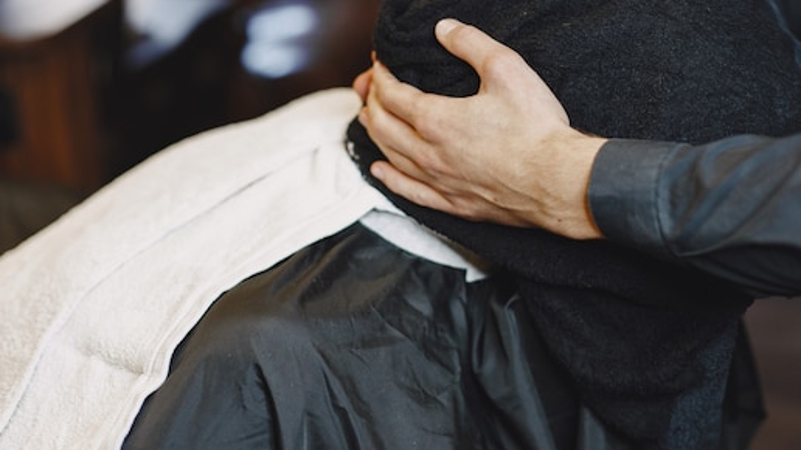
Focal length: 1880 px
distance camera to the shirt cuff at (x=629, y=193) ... 1.33 metres.
